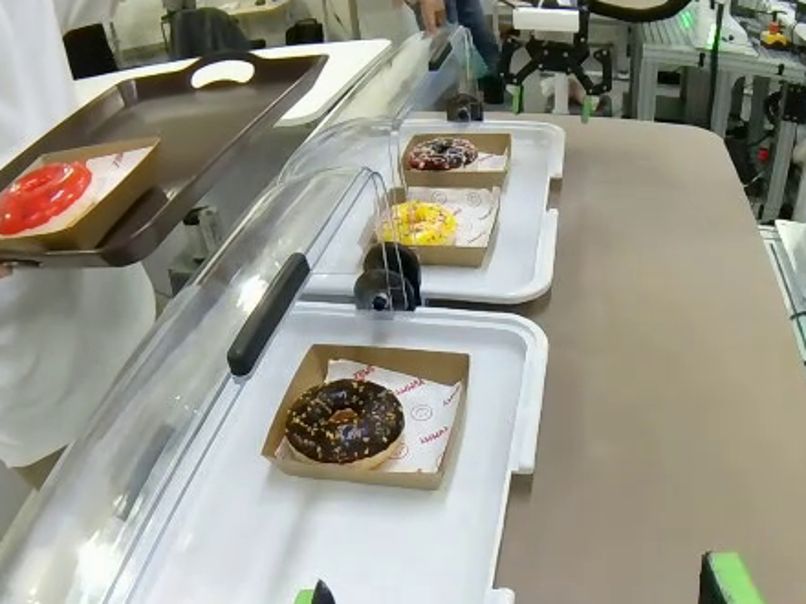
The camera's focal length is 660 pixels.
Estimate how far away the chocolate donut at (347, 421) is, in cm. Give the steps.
Actual span ≈ 9.0 cm
Opposite edges: (288, 416), (401, 429)
Span in the image = √((401 − 288)² + (429 − 416)²) = 114 px
Distance from the camera = focal length × actual span / span in the image = 660 × 9.0 / 114 = 52.1 cm
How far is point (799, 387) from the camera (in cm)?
56.0
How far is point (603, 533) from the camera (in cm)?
46.2
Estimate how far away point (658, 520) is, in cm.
46.7
